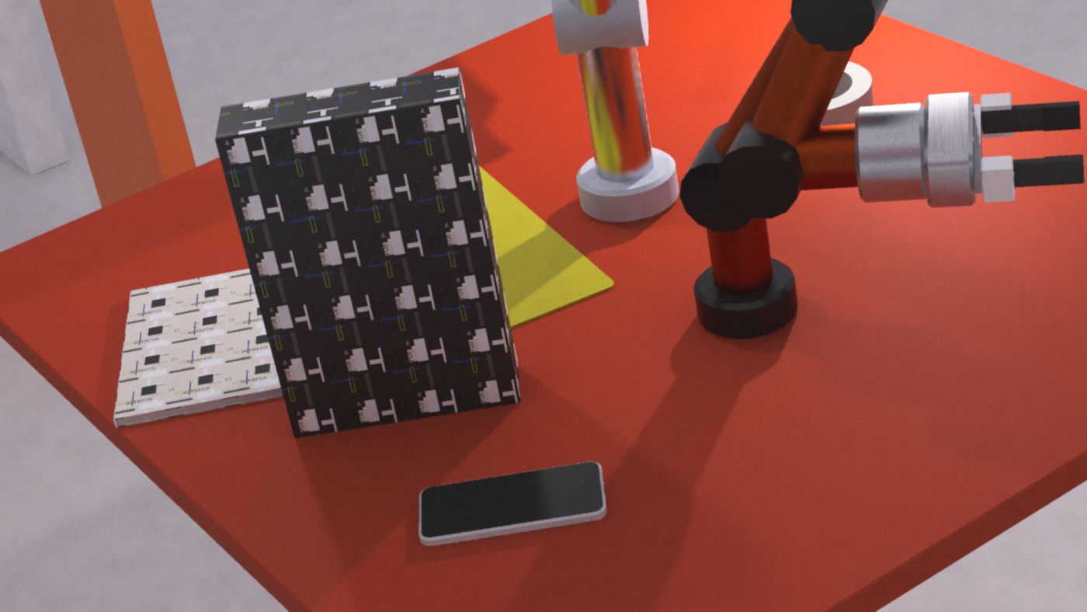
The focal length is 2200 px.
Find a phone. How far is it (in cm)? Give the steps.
Pixel: (512, 504)
Edge pixels: (419, 518), (603, 489)
Apparent size = sqrt((603 - 419)^2 + (518 - 489)^2) = 186 px
True size ≈ 14.2 cm
Distance from the camera = focal length * true size / apparent size = 2200 * 14.2 / 186 = 168.0 cm
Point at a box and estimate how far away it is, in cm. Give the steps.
Pixel: (371, 252)
Edge pixels: (334, 88), (400, 421)
Apparent size = sqrt((400 - 334)^2 + (421 - 88)^2) = 339 px
True size ≈ 28.7 cm
Distance from the camera = focal length * true size / apparent size = 2200 * 28.7 / 339 = 186.3 cm
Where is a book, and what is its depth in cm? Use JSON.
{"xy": [194, 349], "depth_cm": 194.9}
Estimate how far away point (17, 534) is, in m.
3.31
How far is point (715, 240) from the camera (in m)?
1.81
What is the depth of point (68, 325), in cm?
204.1
